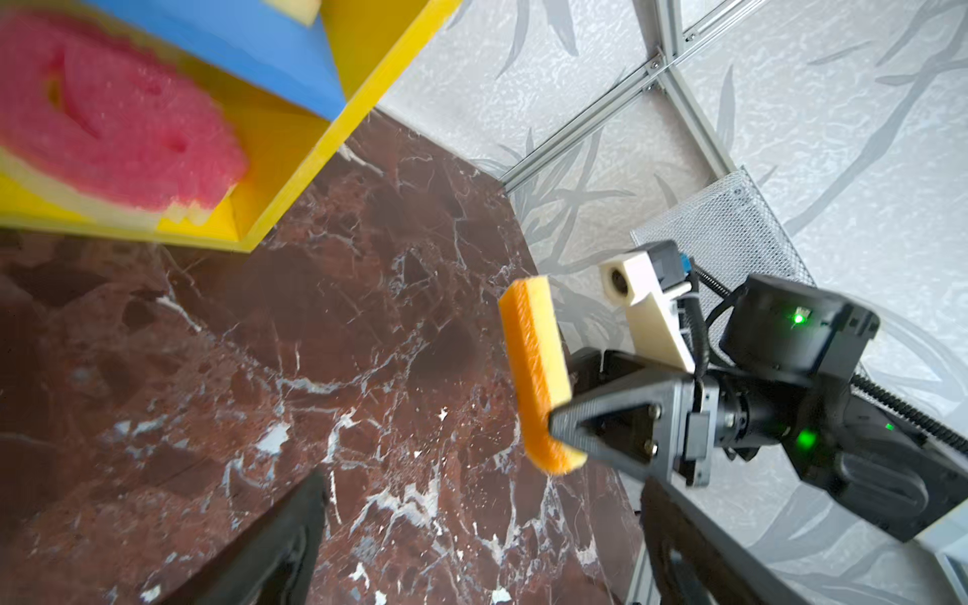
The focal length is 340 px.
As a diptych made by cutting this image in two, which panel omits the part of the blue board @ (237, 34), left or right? right
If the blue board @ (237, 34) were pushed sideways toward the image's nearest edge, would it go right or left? left
